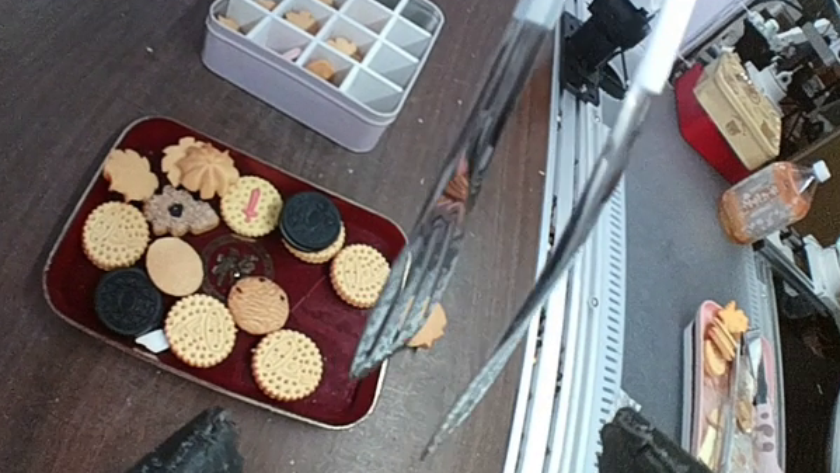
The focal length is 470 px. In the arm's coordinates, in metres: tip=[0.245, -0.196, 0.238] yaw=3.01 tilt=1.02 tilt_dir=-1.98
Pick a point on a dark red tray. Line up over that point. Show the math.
Dark red tray: at (342, 399)
Spot straight below the gripper: (274, 438)
Error right in the picture ≈ 0.047 m
Error up in the picture ≈ 0.032 m
Picture right, in the arm's axes = (cos(yaw), sin(yaw)) = (cos(3.01), sin(3.01)) = (-0.991, 0.131)
Picture up, in the arm's axes = (-sin(yaw), cos(yaw)) = (-0.131, -0.991)
Move = error right * picture right + error up * picture up = 0.047 * (-0.991, 0.131) + 0.032 * (-0.131, -0.991) = (-0.051, -0.026) m
Target = tip + move = (0.245, -0.196) + (-0.051, -0.026) = (0.194, -0.222) m
Length of the move = sqrt((-0.051)^2 + (-0.026)^2) = 0.057 m
Lined up before moving (within 0.02 m)? 0.057 >= 0.02, so no
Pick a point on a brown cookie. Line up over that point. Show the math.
Brown cookie: at (258, 301)
Spot straight below the gripper: (274, 438)
Error right in the picture ≈ -0.021 m
Error up in the picture ≈ 0.092 m
Picture right, in the arm's axes = (cos(yaw), sin(yaw)) = (cos(3.01), sin(3.01)) = (-0.991, 0.131)
Picture up, in the arm's axes = (-sin(yaw), cos(yaw)) = (-0.131, -0.991)
Move = error right * picture right + error up * picture up = -0.021 * (-0.991, 0.131) + 0.092 * (-0.131, -0.991) = (0.009, -0.094) m
Target = tip + move = (0.245, -0.196) + (0.009, -0.094) = (0.254, -0.290) m
Length of the move = sqrt(0.009^2 + (-0.094)^2) = 0.094 m
Lined up before moving (within 0.02 m)? 0.094 >= 0.02, so no
